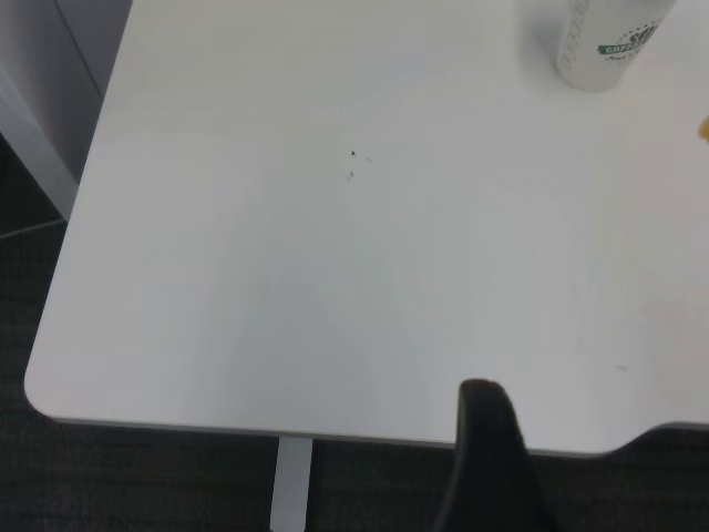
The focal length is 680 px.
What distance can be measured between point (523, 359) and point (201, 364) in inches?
9.14

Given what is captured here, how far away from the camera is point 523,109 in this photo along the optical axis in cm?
59.0

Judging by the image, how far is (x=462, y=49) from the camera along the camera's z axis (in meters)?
0.619

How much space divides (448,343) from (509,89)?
0.246 m

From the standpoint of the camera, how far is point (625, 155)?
0.570 metres

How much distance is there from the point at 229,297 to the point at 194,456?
0.861 metres

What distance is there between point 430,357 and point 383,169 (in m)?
0.167

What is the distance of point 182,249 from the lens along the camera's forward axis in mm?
529

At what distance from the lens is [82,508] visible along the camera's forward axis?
124.3 cm

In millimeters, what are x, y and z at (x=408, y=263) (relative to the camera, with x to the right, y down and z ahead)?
(36, -8, 525)

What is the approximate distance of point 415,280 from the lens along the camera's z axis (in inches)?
20.40

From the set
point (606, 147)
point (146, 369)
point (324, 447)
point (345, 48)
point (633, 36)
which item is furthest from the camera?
point (324, 447)

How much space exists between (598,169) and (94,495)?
108.7cm

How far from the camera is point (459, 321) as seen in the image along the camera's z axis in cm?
50.4

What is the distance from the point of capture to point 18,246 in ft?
4.957

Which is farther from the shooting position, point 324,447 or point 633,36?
point 324,447

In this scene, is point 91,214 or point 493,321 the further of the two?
point 91,214

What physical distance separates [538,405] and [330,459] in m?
0.862

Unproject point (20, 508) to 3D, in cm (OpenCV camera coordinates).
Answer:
(-62.2, 42.7, 124.7)

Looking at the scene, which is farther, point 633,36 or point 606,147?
point 606,147

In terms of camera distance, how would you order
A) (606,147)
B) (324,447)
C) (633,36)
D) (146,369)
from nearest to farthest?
(146,369)
(633,36)
(606,147)
(324,447)

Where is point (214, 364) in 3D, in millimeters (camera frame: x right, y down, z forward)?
(-106, 65, 488)

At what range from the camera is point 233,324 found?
502 millimetres
